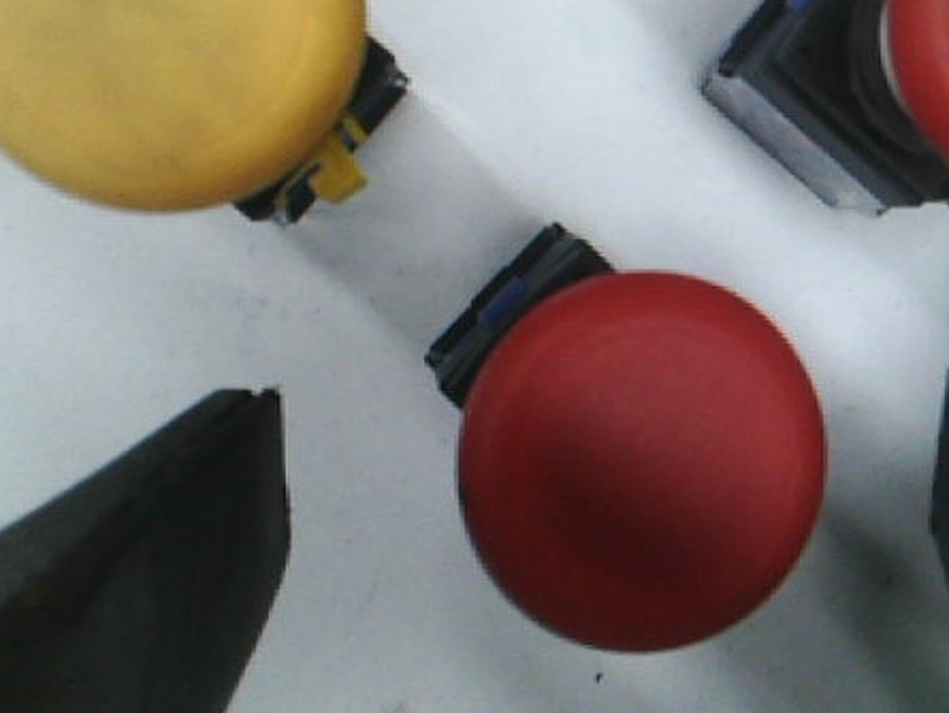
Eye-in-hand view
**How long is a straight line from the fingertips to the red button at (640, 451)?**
I estimate 13mm.

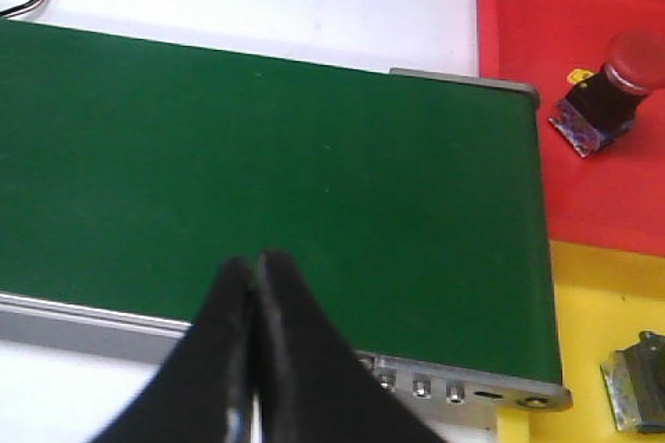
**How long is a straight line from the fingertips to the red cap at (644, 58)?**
I estimate 323mm.

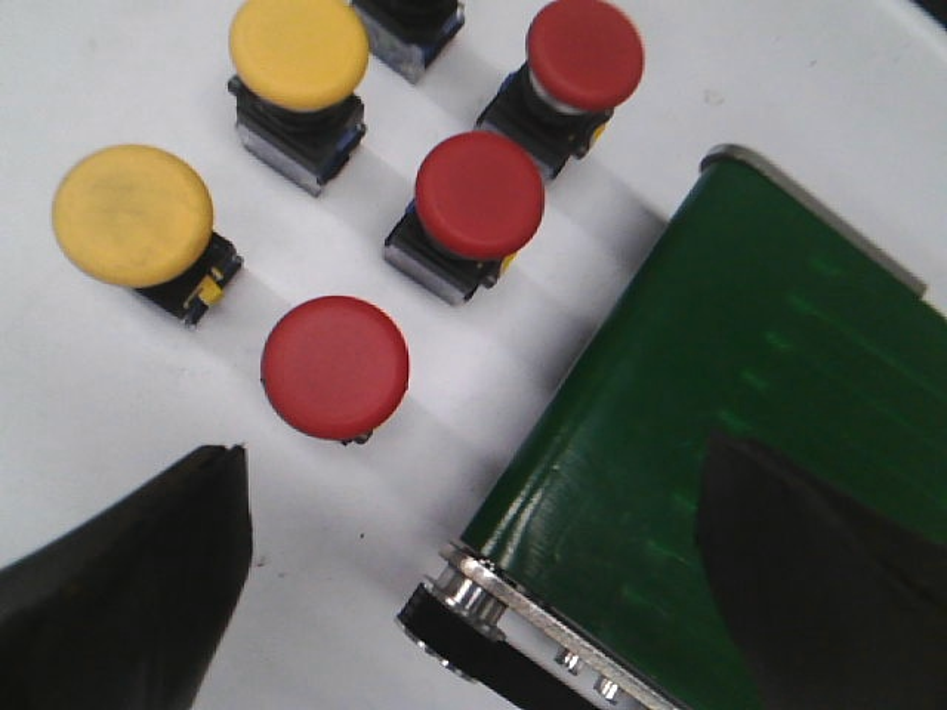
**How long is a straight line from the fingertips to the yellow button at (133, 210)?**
I estimate 128mm.

